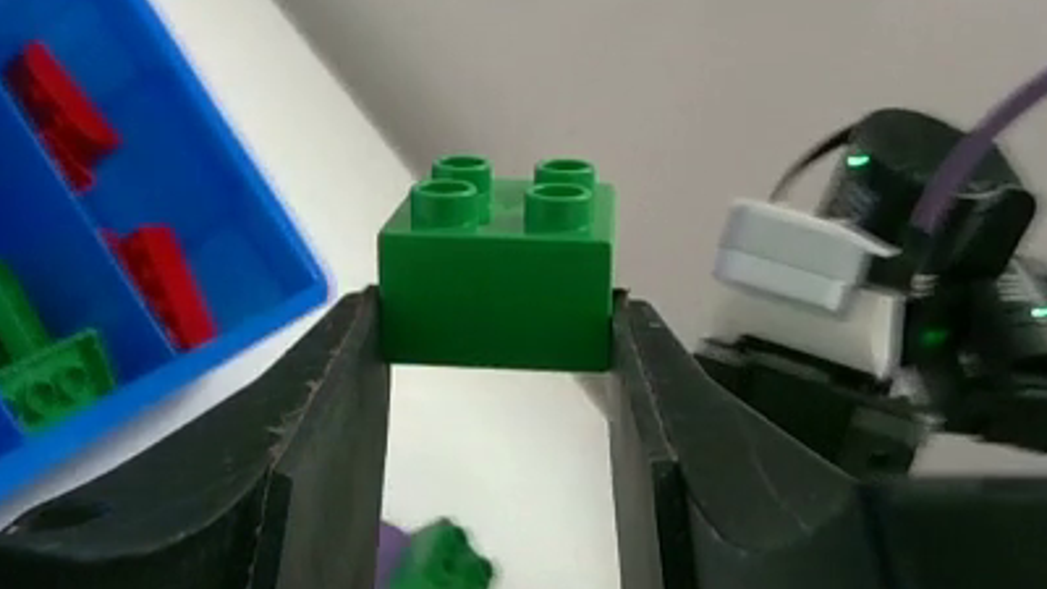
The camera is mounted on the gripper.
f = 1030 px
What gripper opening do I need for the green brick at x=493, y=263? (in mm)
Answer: 31
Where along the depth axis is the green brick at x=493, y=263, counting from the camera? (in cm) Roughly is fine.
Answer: 14
